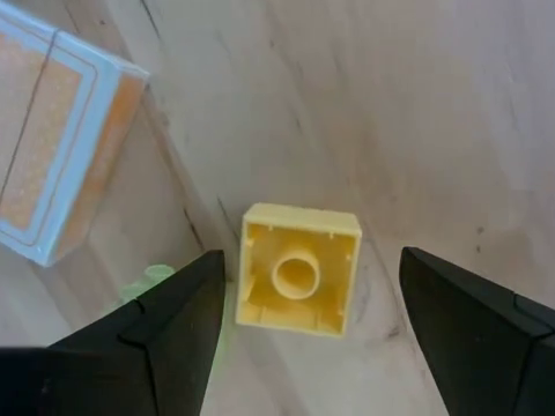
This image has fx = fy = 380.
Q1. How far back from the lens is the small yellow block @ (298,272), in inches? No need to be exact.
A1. 4

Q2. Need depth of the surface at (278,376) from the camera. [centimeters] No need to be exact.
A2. 14

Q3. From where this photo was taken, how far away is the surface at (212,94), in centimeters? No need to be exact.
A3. 12

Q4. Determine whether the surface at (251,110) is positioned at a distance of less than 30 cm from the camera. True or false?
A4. true

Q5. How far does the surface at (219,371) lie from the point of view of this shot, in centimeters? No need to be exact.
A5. 14

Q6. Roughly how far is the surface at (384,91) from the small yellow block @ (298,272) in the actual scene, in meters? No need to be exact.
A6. 0.06

